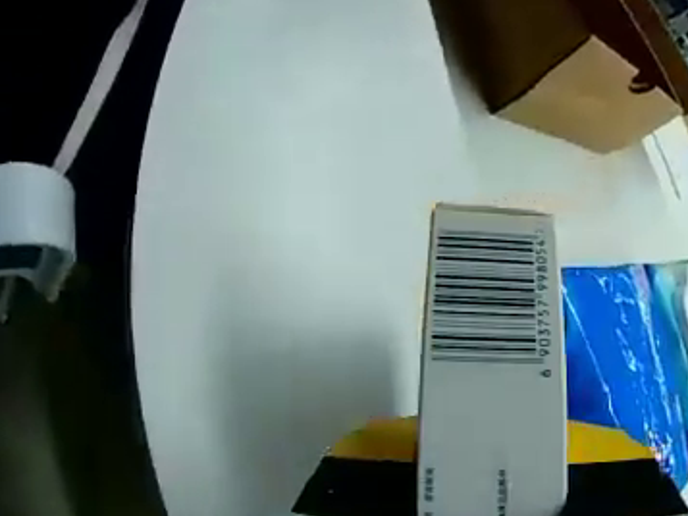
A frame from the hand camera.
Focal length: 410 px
I'd like to know the distance between the surface at (x=253, y=66) and the surface at (x=126, y=307). Answer in inches. approximately 5.0 in
how much behind the surface at (x=126, y=307) is the surface at (x=247, y=249)
Answer in inches. approximately 1.0 in
How far away does the surface at (x=592, y=291) sit from the point where this was shot? Answer in inches. approximately 5.9 in
Estimate how far from the lens the surface at (x=253, y=66) is. Answer in inches. approximately 7.3 in
